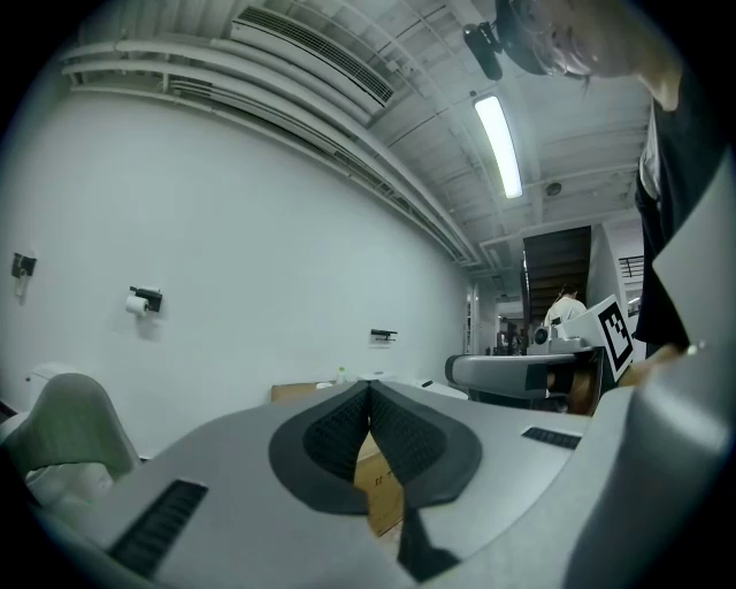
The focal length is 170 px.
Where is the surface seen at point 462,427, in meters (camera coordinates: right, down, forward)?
(0.037, 0.050, 0.051)

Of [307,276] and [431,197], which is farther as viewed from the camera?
[431,197]

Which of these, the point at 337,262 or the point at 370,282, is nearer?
the point at 337,262

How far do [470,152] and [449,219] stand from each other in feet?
2.706

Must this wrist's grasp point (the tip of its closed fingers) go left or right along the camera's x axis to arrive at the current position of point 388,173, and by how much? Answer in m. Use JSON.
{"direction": "right", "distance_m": 0.220}

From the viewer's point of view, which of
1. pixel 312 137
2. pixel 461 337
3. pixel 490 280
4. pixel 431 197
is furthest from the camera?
pixel 490 280

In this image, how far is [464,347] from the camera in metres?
3.260

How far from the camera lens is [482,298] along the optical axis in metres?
4.031

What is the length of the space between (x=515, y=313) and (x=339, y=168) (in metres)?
5.265

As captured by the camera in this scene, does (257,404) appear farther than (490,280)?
No

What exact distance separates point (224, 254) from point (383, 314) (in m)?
1.399

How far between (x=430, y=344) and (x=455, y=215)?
1.976 m

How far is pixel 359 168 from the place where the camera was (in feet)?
5.193

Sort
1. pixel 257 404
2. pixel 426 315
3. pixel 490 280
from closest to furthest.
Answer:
pixel 257 404
pixel 426 315
pixel 490 280

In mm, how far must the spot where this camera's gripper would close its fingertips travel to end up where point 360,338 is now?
1424

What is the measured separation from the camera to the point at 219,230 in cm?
83.9

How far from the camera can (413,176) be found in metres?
1.443

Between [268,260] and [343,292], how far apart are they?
0.622 m

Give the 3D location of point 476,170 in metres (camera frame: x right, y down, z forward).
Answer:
(1.280, -1.420, 1.518)

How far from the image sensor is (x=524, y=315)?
124.19 inches

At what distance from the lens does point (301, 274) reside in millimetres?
1198

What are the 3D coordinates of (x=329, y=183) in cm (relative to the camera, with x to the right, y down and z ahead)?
(-31.5, -102.7, 141.4)

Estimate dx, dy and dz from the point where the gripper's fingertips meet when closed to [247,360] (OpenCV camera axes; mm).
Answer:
(-708, 340, 791)

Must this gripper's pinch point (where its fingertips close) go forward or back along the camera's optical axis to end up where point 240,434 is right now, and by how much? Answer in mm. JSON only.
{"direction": "back", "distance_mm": 62}

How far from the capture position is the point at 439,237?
2472 millimetres

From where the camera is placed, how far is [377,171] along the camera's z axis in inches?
55.64

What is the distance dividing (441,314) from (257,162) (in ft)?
9.390
